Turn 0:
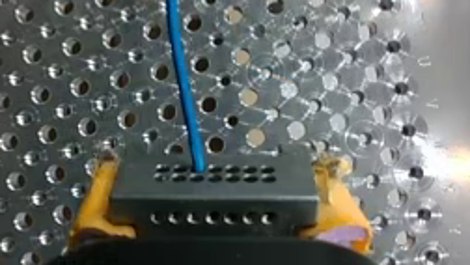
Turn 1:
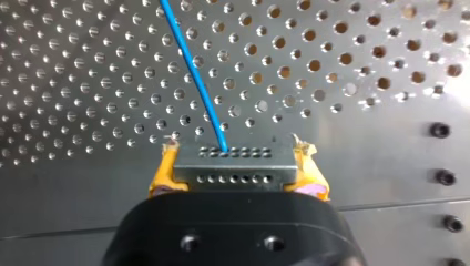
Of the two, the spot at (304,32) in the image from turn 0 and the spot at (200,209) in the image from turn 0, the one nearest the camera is the spot at (200,209) in the image from turn 0.
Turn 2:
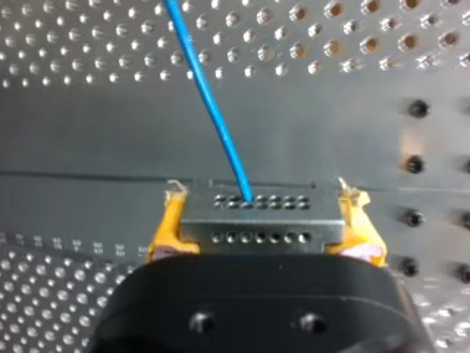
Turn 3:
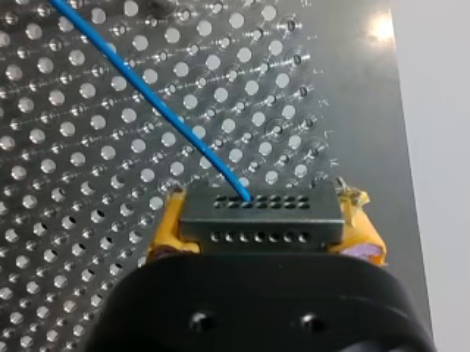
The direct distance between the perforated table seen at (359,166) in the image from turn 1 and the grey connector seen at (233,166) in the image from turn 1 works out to 138mm.
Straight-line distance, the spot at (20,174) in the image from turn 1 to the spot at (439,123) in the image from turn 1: 338mm.
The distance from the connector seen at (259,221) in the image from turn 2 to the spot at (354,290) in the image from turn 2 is 41mm.
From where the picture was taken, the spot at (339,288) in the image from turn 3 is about 80mm away.
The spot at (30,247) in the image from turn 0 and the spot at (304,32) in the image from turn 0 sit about 170mm from each other.
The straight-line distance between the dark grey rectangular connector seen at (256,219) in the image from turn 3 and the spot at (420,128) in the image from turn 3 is 221mm.
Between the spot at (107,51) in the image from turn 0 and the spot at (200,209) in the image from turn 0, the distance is 175mm.
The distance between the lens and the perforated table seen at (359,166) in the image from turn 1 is 224mm.
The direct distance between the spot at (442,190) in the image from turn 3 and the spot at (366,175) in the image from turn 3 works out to 60mm.
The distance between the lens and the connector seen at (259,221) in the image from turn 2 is 116mm.
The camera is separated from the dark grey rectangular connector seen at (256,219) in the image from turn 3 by 115mm.
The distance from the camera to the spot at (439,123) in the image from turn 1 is 207mm.
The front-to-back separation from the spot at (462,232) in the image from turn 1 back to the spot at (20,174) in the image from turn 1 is 89mm.
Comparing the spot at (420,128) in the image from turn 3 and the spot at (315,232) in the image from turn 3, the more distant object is the spot at (420,128) in the image from turn 3.
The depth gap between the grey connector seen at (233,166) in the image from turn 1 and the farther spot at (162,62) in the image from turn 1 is 134mm.
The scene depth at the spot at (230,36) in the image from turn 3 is 273mm.
